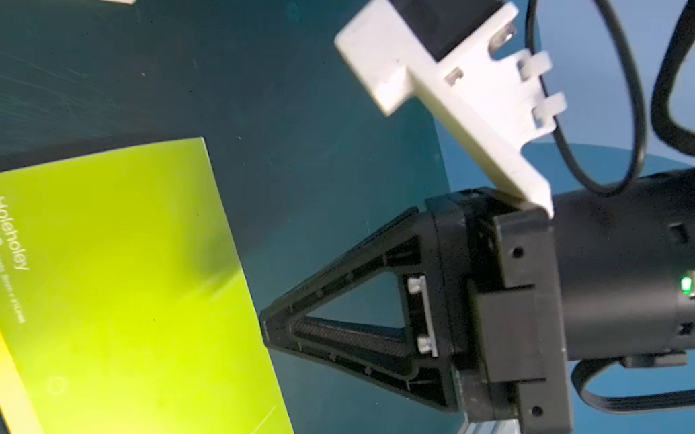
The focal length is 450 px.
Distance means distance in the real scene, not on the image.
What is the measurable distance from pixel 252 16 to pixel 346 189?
13.7cm

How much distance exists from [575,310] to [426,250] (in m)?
0.048

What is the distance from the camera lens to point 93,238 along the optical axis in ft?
0.598

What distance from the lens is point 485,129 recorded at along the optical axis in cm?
16.0

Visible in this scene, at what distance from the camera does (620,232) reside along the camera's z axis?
17.1 cm

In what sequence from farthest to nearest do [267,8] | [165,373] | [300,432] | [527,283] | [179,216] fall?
1. [267,8]
2. [300,432]
3. [179,216]
4. [165,373]
5. [527,283]

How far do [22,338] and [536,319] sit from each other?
0.180 m

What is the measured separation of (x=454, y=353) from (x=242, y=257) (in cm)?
13.7

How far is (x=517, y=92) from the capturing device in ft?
0.550

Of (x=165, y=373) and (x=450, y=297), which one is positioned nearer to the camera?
(x=450, y=297)

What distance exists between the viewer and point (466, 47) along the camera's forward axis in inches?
6.08

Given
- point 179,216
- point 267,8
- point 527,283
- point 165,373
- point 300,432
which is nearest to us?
point 527,283

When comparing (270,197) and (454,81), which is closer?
(454,81)

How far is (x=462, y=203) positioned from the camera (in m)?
0.178

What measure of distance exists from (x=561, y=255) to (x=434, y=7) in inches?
3.35

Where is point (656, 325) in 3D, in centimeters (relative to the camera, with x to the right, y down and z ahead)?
(9.1, 3.3, 16.5)

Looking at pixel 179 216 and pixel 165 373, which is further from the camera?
pixel 179 216

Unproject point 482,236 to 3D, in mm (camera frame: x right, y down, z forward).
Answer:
(43, 7, 168)

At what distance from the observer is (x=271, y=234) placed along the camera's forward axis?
285mm

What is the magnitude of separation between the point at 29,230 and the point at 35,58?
71 millimetres

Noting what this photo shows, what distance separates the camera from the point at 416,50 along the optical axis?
155 millimetres

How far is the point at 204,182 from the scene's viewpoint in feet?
0.800

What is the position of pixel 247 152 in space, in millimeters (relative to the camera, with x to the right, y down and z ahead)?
(-64, -37, 279)
